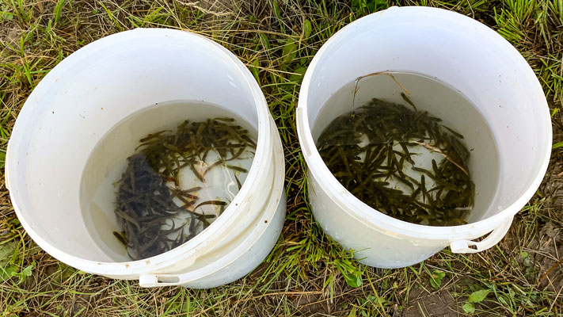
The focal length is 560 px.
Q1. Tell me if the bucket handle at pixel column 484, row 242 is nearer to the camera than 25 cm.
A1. No.

